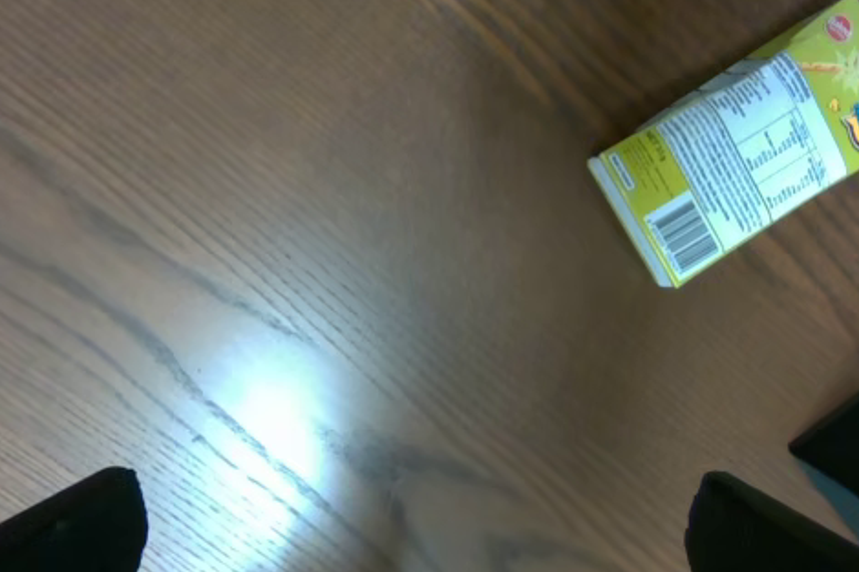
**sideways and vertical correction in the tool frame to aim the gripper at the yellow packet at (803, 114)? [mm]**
191 mm to the right and 24 mm up

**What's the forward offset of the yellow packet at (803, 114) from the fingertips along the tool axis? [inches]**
About 8.9 in

